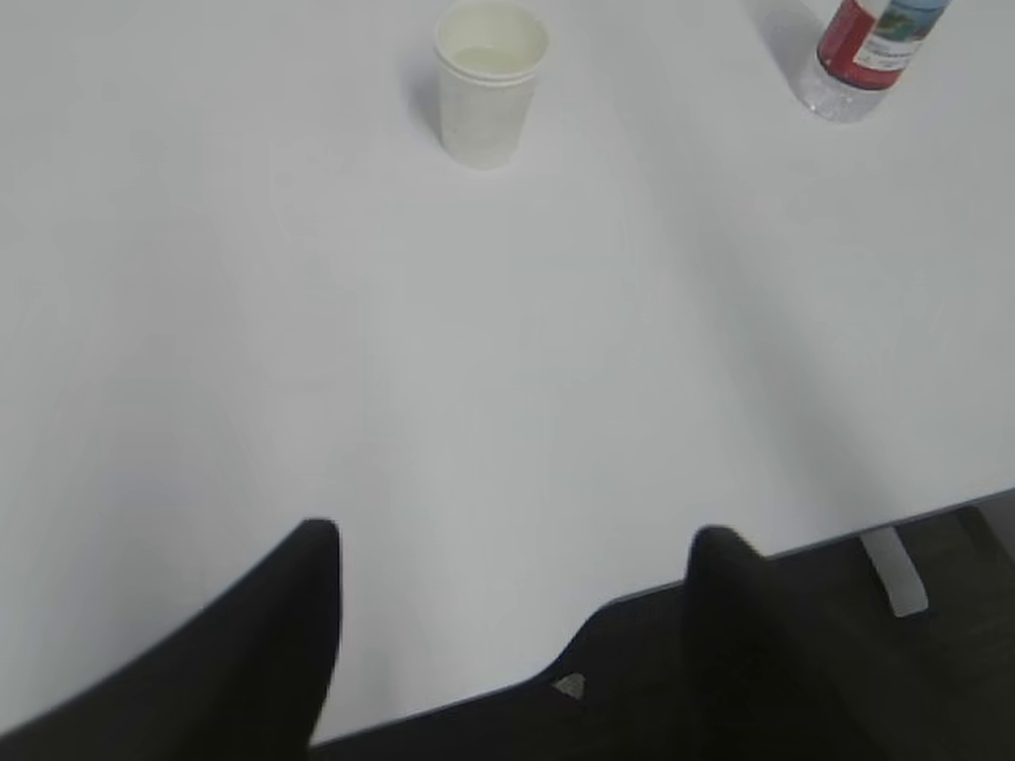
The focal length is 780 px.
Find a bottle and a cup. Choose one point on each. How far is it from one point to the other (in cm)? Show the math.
Bottle: at (873, 40), depth ≈ 52.6 cm
Cup: at (492, 43), depth ≈ 49.7 cm
Gap across the image ≈ 25.4 cm
Depth gap = 52.6 − 49.7 = 2.9 cm
Straight-line distance = √(gap across the image² + depth gap²) = √(25.4² + 2.9²) = 25.6 cm
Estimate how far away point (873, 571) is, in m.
1.238
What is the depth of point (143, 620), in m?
0.350
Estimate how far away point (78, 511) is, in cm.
37.3
